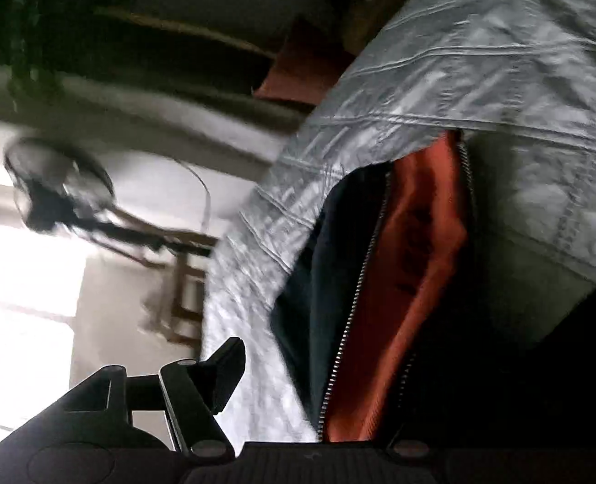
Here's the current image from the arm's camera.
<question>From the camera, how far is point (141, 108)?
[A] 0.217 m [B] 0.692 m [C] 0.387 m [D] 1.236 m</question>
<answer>[B] 0.692 m</answer>
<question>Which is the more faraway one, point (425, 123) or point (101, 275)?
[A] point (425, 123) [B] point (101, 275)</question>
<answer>[B] point (101, 275)</answer>
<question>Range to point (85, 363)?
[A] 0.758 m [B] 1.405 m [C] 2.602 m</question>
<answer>[B] 1.405 m</answer>
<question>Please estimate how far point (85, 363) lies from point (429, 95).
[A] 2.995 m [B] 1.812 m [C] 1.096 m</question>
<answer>[B] 1.812 m</answer>
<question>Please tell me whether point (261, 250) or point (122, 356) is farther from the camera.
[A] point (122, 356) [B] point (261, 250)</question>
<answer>[A] point (122, 356)</answer>
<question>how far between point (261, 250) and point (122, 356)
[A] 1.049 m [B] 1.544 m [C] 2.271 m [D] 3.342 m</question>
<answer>[B] 1.544 m</answer>
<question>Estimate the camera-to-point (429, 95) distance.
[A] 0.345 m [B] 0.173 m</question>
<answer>[B] 0.173 m</answer>
